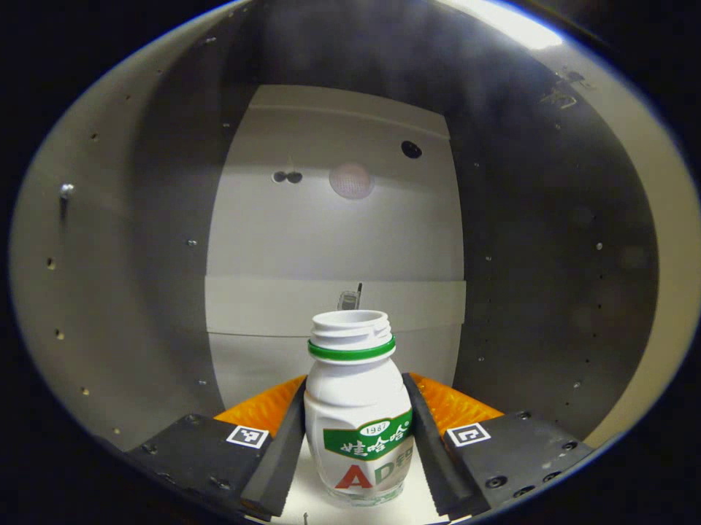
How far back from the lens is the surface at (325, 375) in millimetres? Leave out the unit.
94
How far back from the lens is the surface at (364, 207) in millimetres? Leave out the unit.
309
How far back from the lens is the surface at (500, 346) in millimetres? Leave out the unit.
247
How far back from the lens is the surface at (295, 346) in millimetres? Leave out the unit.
261
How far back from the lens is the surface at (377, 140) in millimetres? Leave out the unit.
328
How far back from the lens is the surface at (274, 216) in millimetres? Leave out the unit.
277
